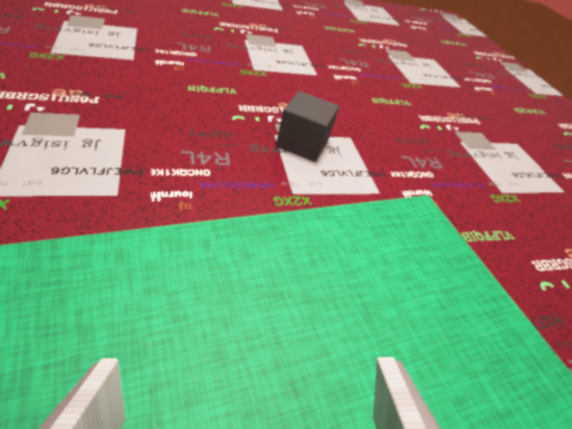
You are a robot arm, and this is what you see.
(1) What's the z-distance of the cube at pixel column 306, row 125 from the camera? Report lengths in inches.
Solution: 12.5
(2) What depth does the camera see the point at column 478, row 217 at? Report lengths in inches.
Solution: 13.0
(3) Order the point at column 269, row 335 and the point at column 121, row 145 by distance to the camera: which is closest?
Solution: point at column 269, row 335
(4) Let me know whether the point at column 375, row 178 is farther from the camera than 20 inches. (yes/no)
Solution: No
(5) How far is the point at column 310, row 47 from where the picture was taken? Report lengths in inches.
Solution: 20.3
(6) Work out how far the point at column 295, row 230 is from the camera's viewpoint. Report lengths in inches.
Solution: 10.8
